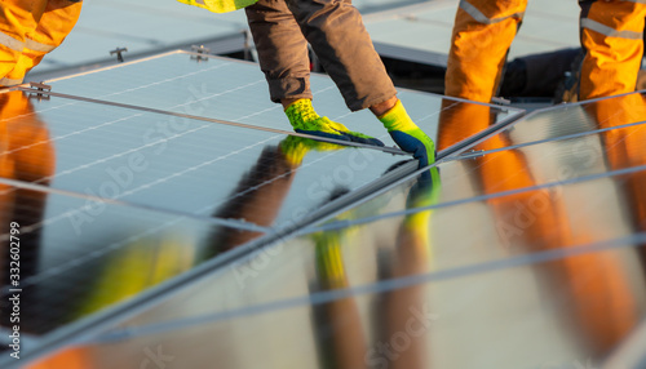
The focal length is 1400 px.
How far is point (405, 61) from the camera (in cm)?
427.4
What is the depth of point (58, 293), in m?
2.068
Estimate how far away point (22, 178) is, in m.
2.483
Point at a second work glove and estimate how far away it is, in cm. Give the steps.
Location: (322, 124)
Edges: (284, 110), (383, 145)
Apparent span = √((383 - 284)² + (145 - 110)²) = 105 px
Real span ≈ 22.0 cm
Distance from the camera = focal length × real span / apparent span = 1400 × 22.0 / 105 = 293.3 cm
